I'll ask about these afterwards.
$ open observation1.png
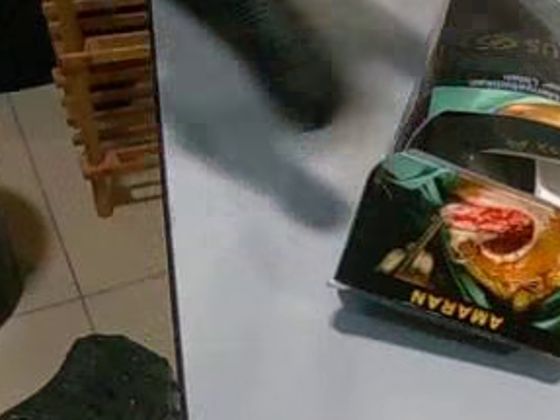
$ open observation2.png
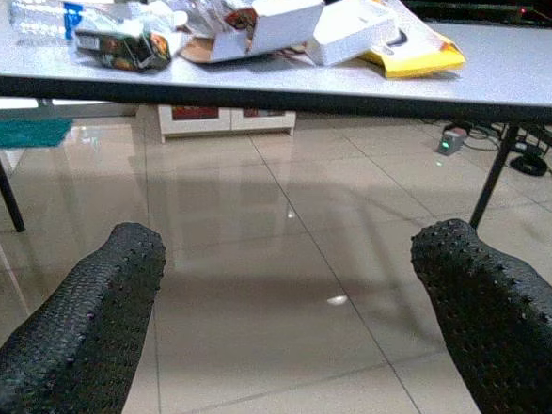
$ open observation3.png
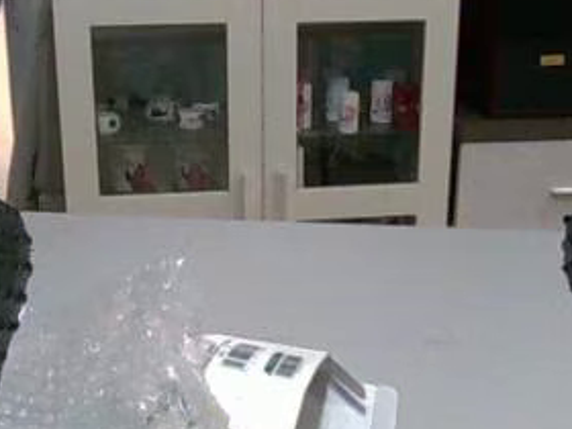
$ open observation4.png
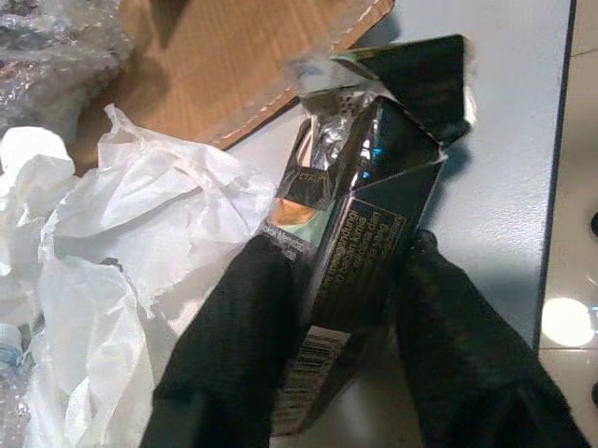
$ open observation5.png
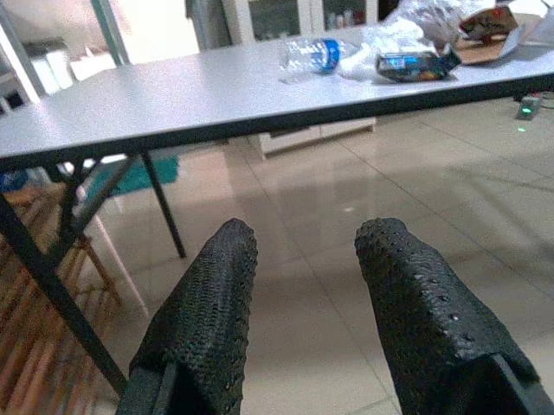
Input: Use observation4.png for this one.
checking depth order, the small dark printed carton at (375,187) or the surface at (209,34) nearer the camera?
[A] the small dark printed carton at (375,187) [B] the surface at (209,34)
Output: [A] the small dark printed carton at (375,187)
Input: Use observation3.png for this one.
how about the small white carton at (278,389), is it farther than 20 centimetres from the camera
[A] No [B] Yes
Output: [B] Yes
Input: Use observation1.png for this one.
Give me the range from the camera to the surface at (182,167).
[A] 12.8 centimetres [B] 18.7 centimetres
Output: [B] 18.7 centimetres
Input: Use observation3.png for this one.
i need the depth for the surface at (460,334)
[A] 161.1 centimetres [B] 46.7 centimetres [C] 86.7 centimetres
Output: [B] 46.7 centimetres
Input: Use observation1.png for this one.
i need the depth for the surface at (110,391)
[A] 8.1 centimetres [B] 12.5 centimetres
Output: [A] 8.1 centimetres
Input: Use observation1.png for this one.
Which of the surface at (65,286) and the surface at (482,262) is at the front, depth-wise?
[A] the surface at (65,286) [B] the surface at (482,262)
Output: [B] the surface at (482,262)
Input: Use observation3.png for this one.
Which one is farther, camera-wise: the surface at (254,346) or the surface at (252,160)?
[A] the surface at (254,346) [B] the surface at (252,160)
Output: [B] the surface at (252,160)
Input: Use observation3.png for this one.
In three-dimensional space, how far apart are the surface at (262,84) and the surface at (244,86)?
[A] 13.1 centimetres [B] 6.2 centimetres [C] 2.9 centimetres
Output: [C] 2.9 centimetres
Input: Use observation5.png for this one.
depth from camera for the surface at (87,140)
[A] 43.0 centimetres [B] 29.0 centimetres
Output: [A] 43.0 centimetres
